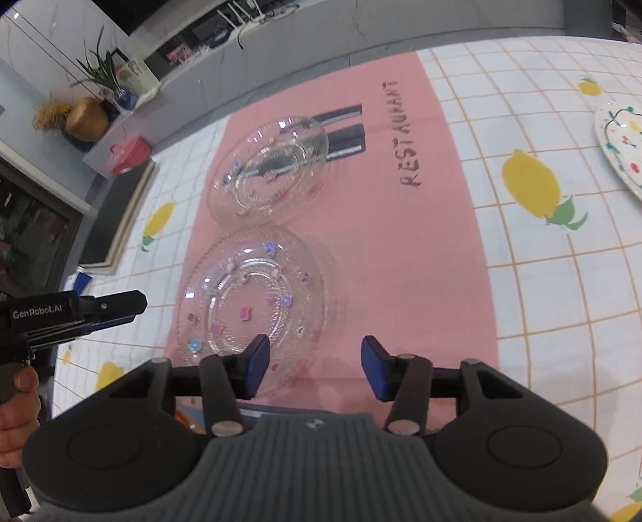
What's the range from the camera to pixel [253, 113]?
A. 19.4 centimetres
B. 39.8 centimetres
B
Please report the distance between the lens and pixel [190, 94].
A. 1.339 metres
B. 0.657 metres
A
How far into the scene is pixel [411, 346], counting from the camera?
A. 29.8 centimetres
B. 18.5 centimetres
B
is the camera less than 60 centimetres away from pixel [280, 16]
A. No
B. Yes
A
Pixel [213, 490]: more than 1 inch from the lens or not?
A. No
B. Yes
B
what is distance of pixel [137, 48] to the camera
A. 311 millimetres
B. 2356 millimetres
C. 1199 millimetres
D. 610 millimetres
C
